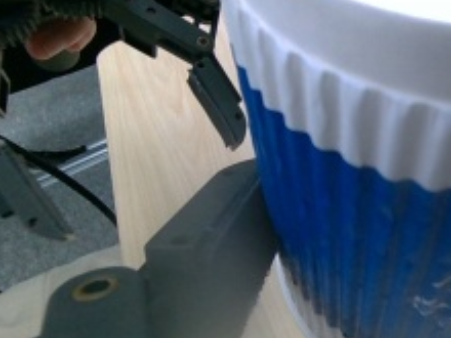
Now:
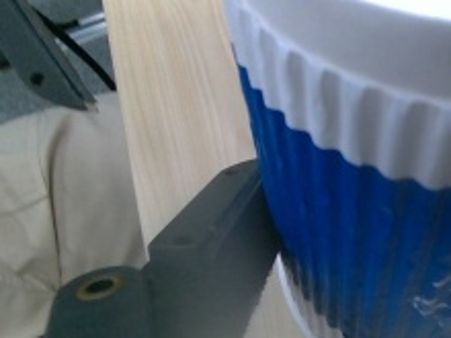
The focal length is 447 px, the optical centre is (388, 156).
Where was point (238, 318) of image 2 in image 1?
on the gripper
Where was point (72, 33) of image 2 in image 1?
[75, 162]
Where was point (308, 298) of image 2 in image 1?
on the gripper
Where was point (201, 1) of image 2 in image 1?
[201, 162]
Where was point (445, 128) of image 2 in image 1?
moved
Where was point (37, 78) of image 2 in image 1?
moved
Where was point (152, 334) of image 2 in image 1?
on the gripper
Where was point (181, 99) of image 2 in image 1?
hidden
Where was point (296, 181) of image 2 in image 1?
on the gripper
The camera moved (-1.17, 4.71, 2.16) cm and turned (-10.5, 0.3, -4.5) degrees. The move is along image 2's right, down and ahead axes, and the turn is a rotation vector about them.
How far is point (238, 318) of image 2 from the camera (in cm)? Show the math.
Match in image 1: it moves with the camera, so can't triangulate
Estimated depth ~ 7.5 cm
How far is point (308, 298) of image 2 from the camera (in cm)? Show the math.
Match in image 1: it moves with the camera, so can't triangulate
Estimated depth ~ 7.9 cm
